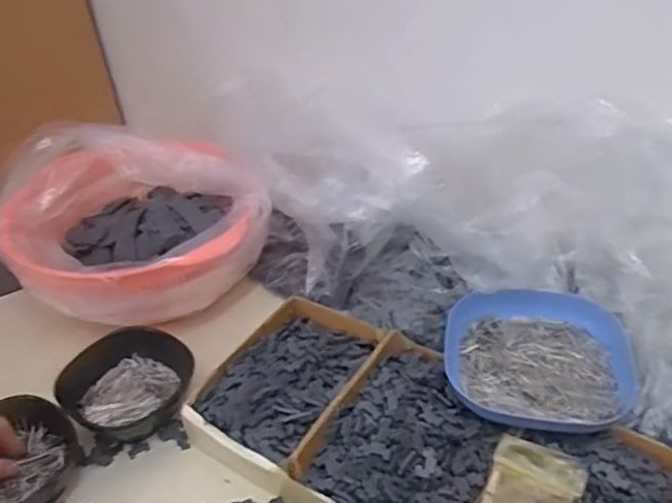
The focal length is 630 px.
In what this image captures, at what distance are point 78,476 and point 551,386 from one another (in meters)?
0.387

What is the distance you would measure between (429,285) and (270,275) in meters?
0.184

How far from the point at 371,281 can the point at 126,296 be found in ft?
0.759

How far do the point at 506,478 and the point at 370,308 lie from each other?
0.231 metres

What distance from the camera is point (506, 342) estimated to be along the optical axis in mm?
529

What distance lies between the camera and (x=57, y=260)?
0.596 metres

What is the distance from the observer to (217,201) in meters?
0.665

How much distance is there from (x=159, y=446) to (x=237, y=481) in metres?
0.078

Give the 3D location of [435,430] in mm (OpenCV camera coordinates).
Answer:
(76, 137, 480)

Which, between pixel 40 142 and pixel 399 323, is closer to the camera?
pixel 399 323

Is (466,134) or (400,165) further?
(466,134)

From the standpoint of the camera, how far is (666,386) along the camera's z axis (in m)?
0.490

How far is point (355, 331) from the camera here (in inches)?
23.10

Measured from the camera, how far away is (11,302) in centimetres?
69.4

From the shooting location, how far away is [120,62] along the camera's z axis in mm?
815

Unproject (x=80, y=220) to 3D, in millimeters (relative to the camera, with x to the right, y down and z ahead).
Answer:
(-289, -35, 704)

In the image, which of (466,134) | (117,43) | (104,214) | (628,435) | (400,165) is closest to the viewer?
(628,435)

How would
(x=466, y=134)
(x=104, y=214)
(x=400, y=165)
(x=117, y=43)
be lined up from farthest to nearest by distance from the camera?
(x=117, y=43)
(x=104, y=214)
(x=466, y=134)
(x=400, y=165)

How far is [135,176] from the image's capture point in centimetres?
67.0

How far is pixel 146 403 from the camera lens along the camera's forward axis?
54.4cm

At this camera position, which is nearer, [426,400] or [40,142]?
[426,400]

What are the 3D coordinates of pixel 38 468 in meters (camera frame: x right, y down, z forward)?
(-0.230, 0.168, 0.483)

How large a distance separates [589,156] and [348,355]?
269mm
